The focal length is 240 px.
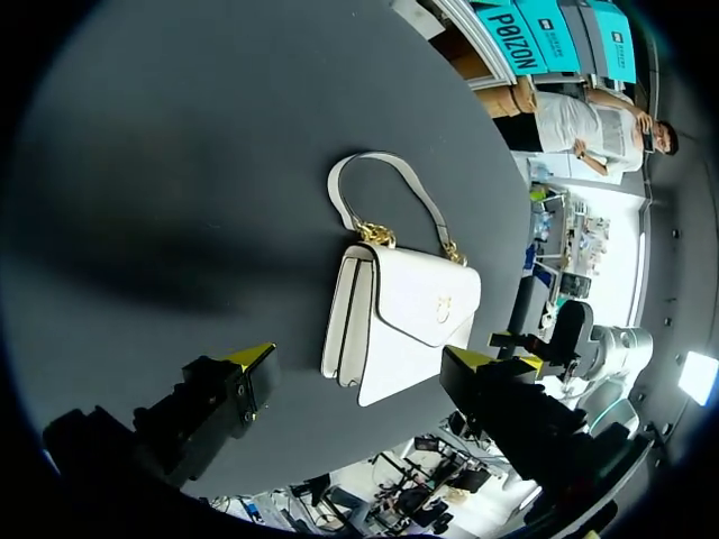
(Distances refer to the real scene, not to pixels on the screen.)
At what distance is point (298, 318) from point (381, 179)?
0.153 metres

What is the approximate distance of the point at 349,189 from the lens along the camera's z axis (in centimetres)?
20.3

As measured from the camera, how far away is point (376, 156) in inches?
8.26

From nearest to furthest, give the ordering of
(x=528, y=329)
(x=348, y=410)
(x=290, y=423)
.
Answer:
(x=290, y=423), (x=348, y=410), (x=528, y=329)

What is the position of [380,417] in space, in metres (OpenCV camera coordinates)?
(0.032, 0.225, 0.305)

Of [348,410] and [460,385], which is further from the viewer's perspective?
[348,410]

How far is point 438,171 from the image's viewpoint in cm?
27.7

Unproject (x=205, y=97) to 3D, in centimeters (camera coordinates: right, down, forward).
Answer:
(-11.1, -12.2, 11.0)

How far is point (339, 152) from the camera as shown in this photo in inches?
7.45

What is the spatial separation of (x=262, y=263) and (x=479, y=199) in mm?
358

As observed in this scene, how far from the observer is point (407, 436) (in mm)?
384

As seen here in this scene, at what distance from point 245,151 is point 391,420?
1.326 ft

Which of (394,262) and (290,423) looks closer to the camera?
(394,262)

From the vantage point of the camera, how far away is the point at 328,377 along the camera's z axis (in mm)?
229

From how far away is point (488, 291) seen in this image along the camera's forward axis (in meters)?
0.457

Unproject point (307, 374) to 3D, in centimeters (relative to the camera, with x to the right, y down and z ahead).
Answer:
(-5.1, 10.4, 21.2)

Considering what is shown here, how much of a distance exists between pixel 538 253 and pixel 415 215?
16.641 ft

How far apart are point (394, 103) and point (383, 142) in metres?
0.055

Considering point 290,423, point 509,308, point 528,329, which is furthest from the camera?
point 528,329

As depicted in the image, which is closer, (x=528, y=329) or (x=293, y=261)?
(x=293, y=261)

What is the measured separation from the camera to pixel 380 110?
0.205 m

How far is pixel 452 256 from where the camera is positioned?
11.88 inches

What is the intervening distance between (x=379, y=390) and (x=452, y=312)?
0.118m
